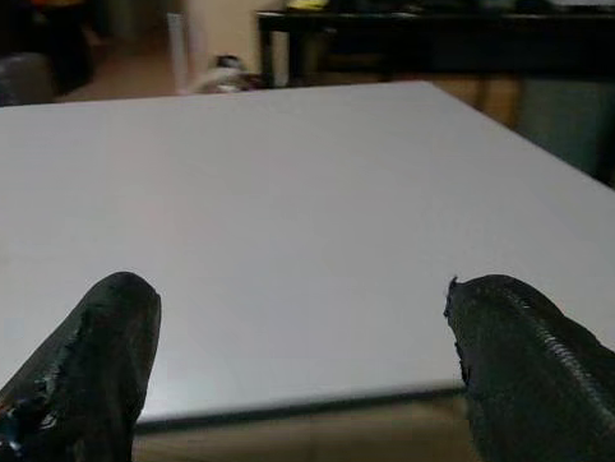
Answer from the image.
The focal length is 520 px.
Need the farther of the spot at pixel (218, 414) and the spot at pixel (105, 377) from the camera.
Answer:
spot at pixel (218, 414)
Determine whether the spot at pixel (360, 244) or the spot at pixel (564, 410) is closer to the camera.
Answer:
spot at pixel (564, 410)
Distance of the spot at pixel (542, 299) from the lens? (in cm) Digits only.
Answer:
8.4
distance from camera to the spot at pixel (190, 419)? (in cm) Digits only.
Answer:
25.2
